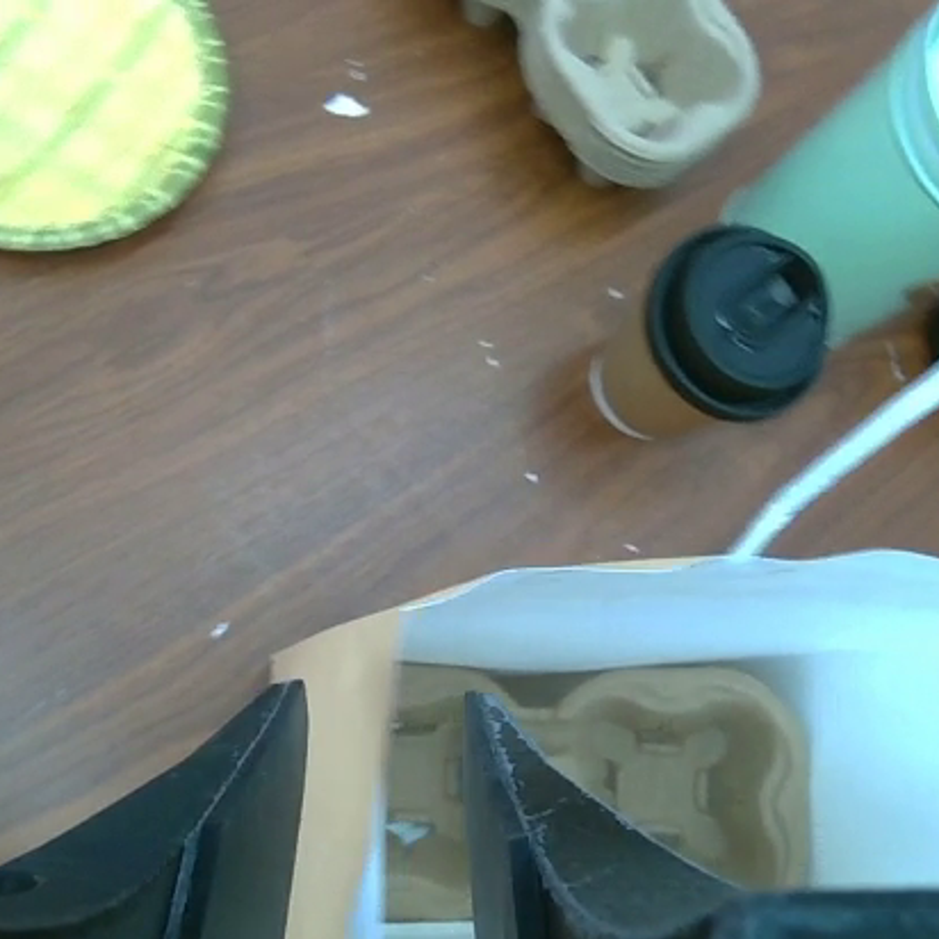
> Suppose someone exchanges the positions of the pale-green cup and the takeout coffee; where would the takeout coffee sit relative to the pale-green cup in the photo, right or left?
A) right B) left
A
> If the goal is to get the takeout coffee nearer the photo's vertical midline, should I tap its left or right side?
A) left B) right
B
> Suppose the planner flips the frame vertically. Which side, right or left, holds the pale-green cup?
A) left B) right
B
